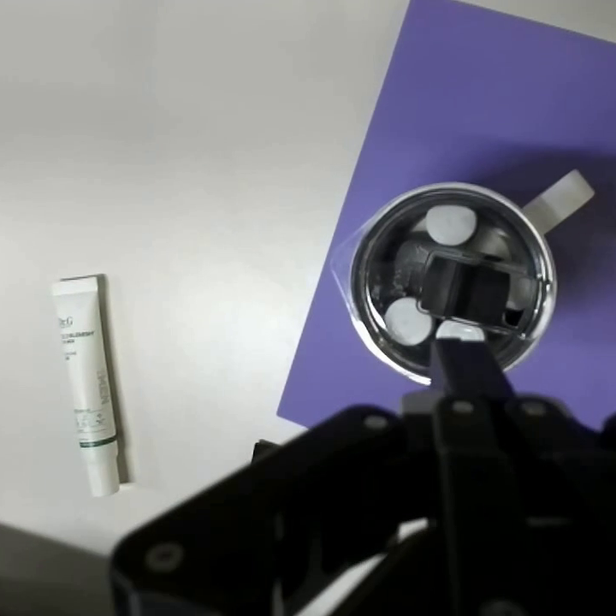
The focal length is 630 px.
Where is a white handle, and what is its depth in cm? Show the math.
Location: (570, 193)
Opposite edges: (531, 223), (585, 181)
Size in the image = √((585 - 531)² + (223 - 181)²) = 68 px
Physical size ≈ 3.0 cm
Distance = focal length × physical size / size in the image = 630 × 3.0 / 68 = 27.8 cm
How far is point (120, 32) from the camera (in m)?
0.382
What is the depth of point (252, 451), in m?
0.405
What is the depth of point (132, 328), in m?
0.411
